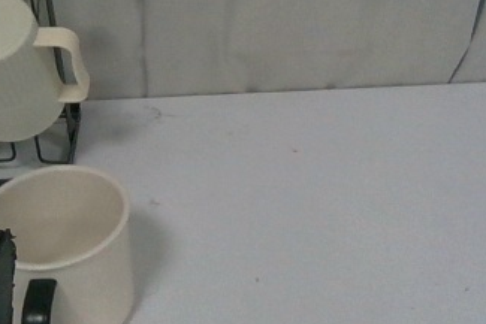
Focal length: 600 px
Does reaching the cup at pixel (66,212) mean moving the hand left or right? Left
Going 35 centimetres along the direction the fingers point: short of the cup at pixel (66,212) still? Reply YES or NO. NO
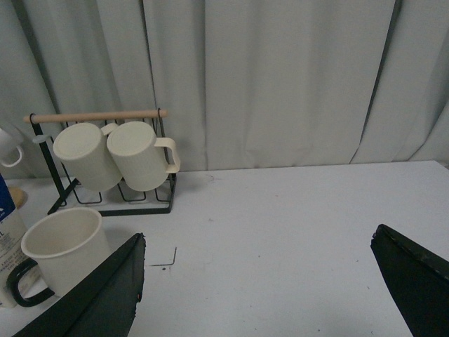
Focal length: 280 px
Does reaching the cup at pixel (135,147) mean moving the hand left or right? Left
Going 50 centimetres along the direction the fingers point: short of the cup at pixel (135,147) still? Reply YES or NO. NO
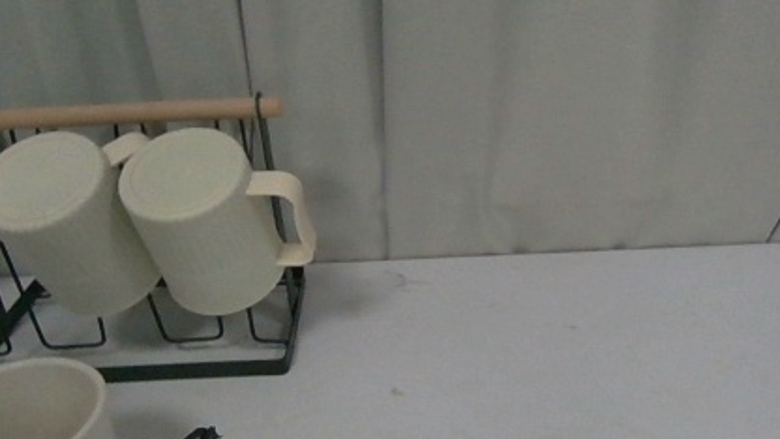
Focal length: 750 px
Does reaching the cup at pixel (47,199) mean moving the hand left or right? Left
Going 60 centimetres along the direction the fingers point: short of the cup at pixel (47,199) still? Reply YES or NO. NO
